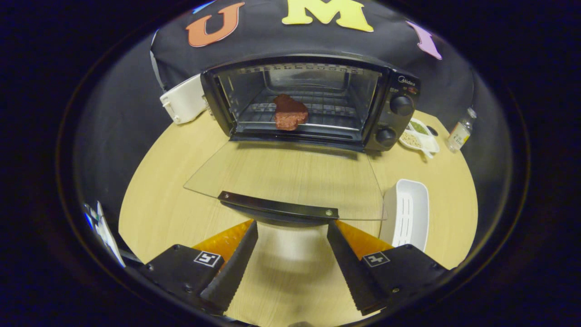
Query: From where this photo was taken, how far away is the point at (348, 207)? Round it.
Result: 8 inches.
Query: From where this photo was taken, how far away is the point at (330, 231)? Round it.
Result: 5 inches.
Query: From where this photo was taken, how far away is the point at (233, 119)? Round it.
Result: 10 inches.
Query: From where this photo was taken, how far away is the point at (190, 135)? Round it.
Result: 14 inches.
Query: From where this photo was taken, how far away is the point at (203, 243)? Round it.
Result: 3 inches.
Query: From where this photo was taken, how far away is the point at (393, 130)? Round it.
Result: 8 inches.
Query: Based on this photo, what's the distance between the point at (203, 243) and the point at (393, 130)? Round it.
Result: 12 inches.
